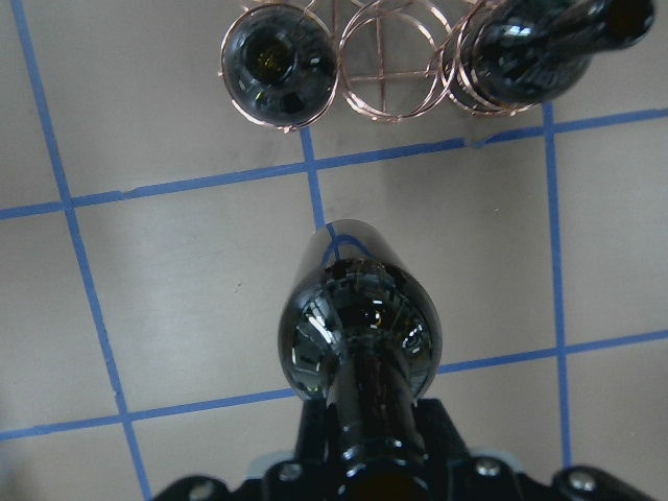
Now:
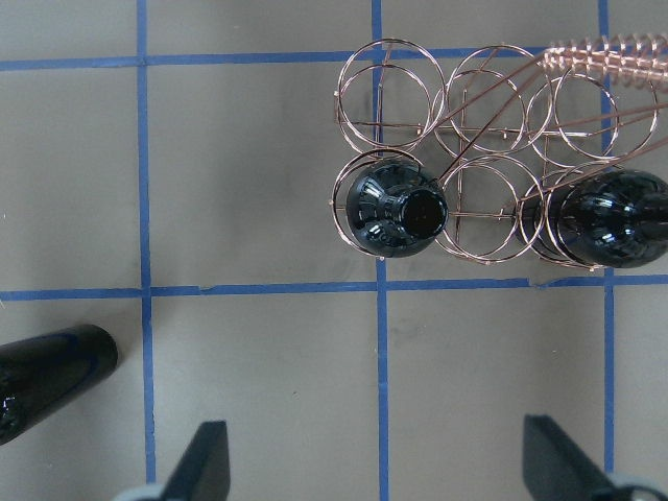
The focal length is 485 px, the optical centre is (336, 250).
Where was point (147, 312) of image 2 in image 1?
[73, 225]
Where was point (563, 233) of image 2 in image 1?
[477, 76]
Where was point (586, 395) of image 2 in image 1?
[531, 250]
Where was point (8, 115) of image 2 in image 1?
out of view
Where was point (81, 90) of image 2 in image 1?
out of view
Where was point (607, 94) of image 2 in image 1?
out of view
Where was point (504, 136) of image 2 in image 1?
out of view
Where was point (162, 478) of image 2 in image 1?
[127, 383]
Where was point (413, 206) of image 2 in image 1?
[257, 46]
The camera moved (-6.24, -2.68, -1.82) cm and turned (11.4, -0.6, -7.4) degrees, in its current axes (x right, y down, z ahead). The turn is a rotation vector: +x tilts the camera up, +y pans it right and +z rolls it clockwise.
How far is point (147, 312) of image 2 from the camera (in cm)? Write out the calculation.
In image 1: (73, 225)
Lens distortion: small
Without the rotation = (73, 225) rotated by (-11.4, 0.6, 7.4) degrees = (78, 288)
Disparity in x = 78 − 147 = -69 px
Pixels from centre = 78 − 336 = -258 px
Depth = (focal length × move right − pixels from centre × move ahead) ÷ disparity = (485 × (-6.24) − (-258) × (-1.82)) ÷ (-69) = (-3026.4 − 469.56) ÷ (-69) = -3495.96 ÷ (-69) = 50.7 cm
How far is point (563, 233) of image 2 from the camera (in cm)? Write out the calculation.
In image 1: (477, 76)
Lens distortion: small
Without the rotation = (477, 76) rotated by (-11.4, 0.6, 7.4) degrees = (490, 197)
Disparity in x = 490 − 563 = -73 px
Pixels from centre = 490 − 336 = 154 px
Depth = (focal length × move right − pixels from centre × move ahead) ÷ disparity = (485 × (-6.24) − 154 × (-1.82)) ÷ (-73) = (-3026.4 − (-280.28)) ÷ (-73) = -2746.12 ÷ (-73) = 37.6 cm
